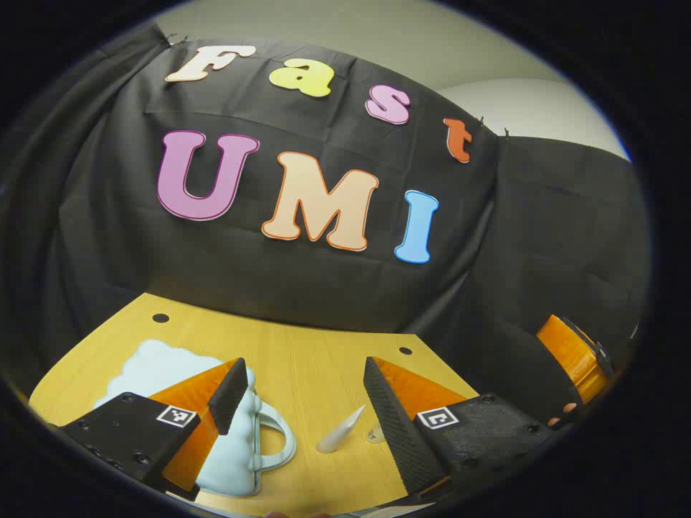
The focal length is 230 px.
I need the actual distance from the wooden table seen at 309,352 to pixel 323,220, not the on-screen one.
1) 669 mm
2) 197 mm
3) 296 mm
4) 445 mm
4
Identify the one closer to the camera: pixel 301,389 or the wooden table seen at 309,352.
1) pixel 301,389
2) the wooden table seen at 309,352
1
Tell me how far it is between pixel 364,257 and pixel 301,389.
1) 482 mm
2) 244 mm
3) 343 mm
1
